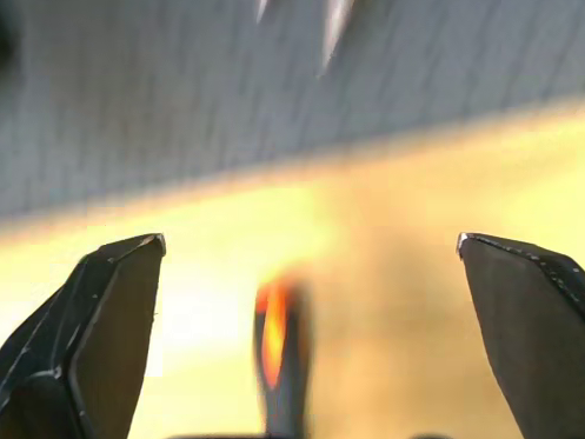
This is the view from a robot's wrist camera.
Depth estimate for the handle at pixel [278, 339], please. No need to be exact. 23 centimeters
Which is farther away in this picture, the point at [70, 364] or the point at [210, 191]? the point at [210, 191]
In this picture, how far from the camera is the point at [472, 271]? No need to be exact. 10 centimeters
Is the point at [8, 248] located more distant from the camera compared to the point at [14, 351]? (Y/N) Y
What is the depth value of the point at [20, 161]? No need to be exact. 30 centimeters
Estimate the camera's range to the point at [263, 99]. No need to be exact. 28 centimeters
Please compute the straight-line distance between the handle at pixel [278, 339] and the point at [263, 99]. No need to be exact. 14 centimeters
